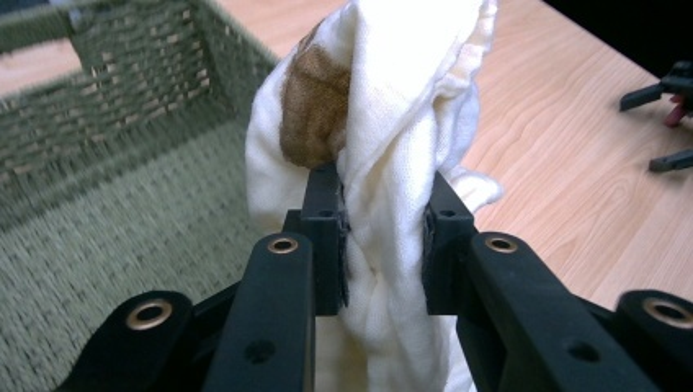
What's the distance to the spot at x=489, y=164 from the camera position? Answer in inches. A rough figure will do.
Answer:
14
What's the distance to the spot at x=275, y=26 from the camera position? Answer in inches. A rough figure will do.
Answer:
16
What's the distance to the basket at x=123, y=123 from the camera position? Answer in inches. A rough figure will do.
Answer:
12
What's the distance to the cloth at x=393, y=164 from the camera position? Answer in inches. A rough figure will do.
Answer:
4
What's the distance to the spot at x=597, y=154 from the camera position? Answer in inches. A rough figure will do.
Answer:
16
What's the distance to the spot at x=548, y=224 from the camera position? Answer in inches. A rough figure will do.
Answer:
13
